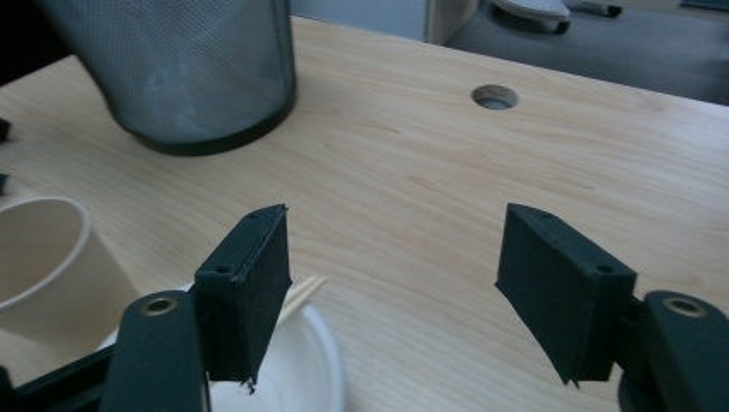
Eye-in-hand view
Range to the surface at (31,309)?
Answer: 7.2 inches
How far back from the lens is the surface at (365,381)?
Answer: 8.7 inches
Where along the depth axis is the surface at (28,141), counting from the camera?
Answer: 15.4 inches
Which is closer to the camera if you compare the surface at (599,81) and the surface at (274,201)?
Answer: The surface at (274,201)
